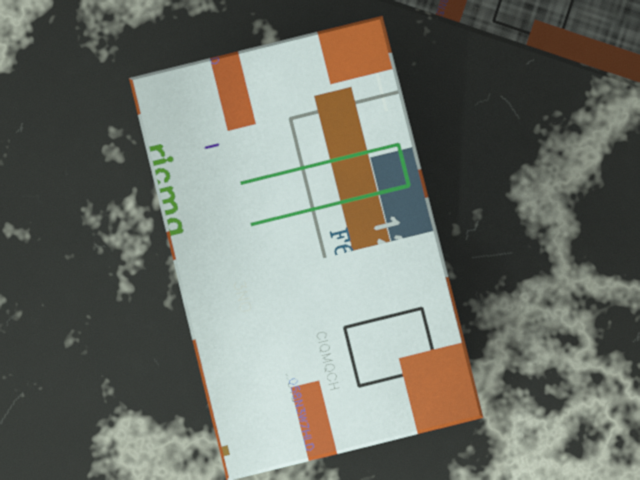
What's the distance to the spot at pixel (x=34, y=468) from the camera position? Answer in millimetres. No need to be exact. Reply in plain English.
Roughly 636 mm.

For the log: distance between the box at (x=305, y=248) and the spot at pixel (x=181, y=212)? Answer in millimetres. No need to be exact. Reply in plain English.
They're about 31 mm apart.

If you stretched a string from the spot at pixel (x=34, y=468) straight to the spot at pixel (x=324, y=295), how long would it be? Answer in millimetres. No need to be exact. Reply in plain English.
It comes to 180 mm.

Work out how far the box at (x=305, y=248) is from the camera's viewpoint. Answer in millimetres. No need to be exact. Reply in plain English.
Depth: 492 mm.

